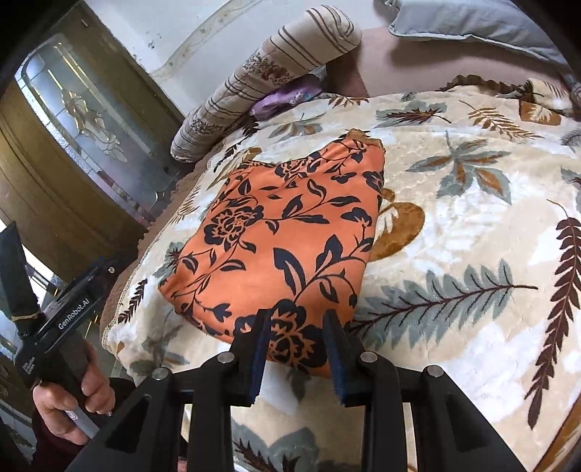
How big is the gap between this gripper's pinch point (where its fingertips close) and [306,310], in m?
0.039

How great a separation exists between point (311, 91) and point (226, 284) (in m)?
0.558

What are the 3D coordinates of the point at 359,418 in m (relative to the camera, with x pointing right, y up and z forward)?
(0.050, -0.124, 0.131)

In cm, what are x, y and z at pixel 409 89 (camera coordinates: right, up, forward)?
(27.8, 40.3, 37.4)

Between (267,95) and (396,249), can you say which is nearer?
(396,249)

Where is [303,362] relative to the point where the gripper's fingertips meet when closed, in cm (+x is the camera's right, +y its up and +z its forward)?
(0.5, -4.2, 2.1)

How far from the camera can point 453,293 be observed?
0.154 meters

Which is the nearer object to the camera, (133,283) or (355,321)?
(355,321)

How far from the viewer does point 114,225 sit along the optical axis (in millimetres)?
736

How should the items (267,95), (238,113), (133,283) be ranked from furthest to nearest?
(238,113)
(267,95)
(133,283)

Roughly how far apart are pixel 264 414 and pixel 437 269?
8.06 inches

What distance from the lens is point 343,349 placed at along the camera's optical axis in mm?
81

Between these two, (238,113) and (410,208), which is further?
(238,113)

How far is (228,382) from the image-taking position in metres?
0.067

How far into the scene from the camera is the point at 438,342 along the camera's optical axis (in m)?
0.136

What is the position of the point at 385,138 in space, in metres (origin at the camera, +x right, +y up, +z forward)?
(0.151, 0.196, 0.313)

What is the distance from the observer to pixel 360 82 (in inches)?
16.83

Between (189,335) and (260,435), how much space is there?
0.161 meters

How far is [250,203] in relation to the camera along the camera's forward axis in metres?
0.279

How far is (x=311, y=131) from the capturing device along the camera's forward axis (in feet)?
1.442

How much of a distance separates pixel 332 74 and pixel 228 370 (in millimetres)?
685

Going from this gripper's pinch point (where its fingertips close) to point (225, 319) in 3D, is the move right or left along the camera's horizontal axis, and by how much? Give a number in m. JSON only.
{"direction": "left", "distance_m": 0.065}

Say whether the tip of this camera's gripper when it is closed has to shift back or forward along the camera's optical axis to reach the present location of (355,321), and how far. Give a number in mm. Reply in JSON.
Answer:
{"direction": "forward", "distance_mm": 53}

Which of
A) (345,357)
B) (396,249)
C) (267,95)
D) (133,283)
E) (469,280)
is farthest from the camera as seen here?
(267,95)

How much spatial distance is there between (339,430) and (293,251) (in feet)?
0.518

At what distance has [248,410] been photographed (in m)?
0.169

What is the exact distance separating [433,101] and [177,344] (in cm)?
64.0
